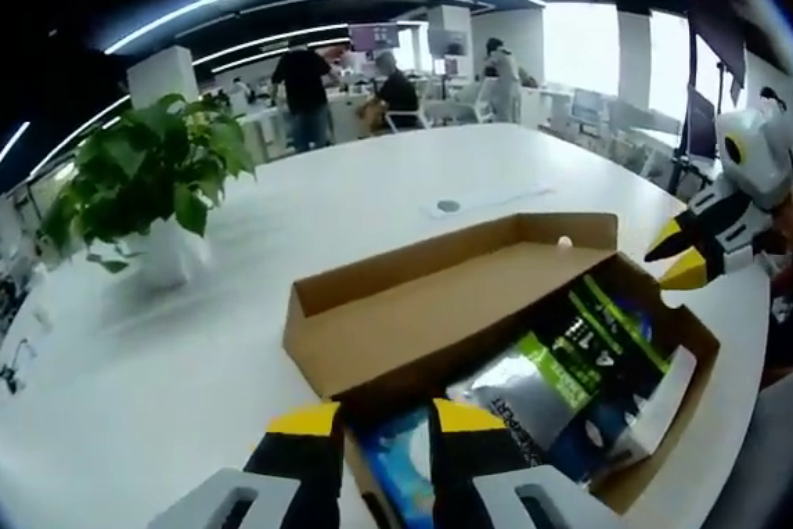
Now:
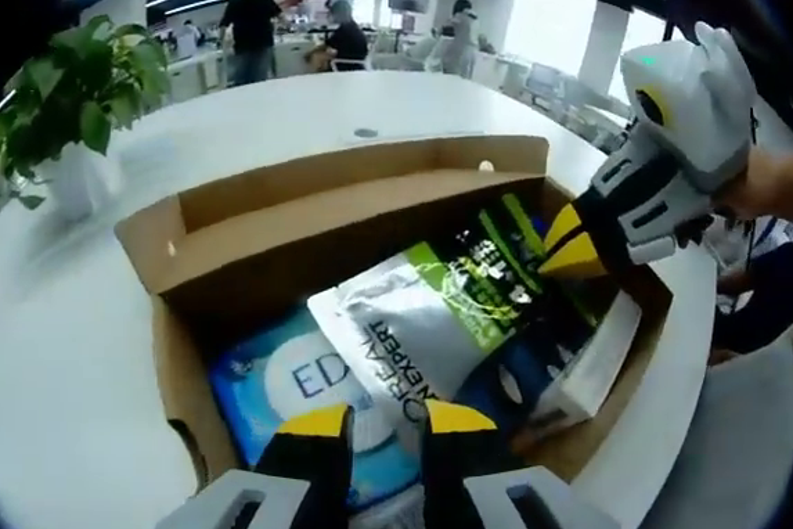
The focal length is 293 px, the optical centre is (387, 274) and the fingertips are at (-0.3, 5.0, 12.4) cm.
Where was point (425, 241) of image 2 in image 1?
[531, 330]
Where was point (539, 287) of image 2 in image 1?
[620, 347]
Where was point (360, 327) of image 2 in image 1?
[485, 404]
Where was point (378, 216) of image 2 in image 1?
[500, 320]
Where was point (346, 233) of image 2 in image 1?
[475, 335]
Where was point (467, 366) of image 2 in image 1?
[561, 424]
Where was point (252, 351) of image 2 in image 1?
[397, 427]
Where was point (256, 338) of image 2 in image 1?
[402, 418]
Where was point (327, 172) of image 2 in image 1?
[430, 257]
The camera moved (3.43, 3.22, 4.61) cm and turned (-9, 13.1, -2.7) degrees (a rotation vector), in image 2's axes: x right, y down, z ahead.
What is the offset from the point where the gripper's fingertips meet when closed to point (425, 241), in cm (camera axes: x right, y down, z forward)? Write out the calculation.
Match in image 1: (531, 330)
Lens distortion: too large to triangulate
Depth by eye ≈ 18.2 cm
Right of the camera = (x − centre x) × depth ÷ focal length = (425 − 387) × 18.2 ÷ 293 = 2.4 cm
Down from the camera = (y − centre y) × depth ÷ focal length = (241 − 274) × 18.2 ÷ 293 = -2.0 cm
Offset = (right, down, depth) − fingertips = (2.4, -2.0, 18.2) − (-0.3, 5.0, 12.4) = (2.7, -7.0, 5.8) cm
Is that point where the fingertips would close? no
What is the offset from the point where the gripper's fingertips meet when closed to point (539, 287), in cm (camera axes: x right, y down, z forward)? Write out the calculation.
Match in image 1: (620, 347)
Lens distortion: too large to triangulate
Depth by eye ≈ 17.1 cm
Right of the camera ≈ 9.8 cm
Down from the camera ≈ 0.8 cm
Offset = (right, down, depth) − fingertips = (9.8, 0.8, 17.1) − (-0.3, 5.0, 12.4) = (10.1, -4.2, 4.7) cm
Is that point where the fingertips would close? no
